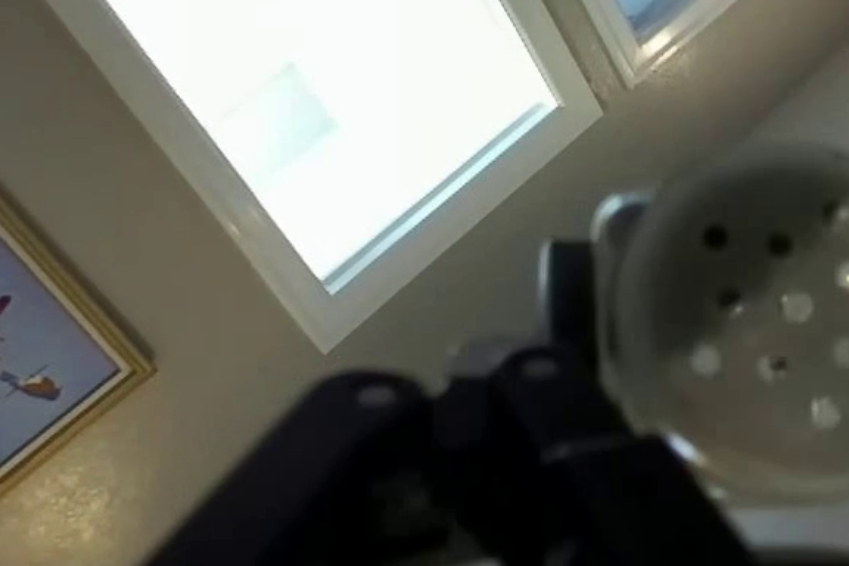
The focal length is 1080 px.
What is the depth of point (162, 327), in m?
2.176
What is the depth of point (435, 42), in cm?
283.3
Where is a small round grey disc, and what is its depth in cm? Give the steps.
Position in the image: (792, 322)
Endpoints: (781, 147), (798, 502)
Apparent size = √((798 - 781)² + (502 - 147)²) = 355 px
Real size ≈ 4.5 cm
Distance = focal length · real size / apparent size = 1080 · 4.5 / 355 = 13.7 cm
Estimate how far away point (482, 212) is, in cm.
262.8
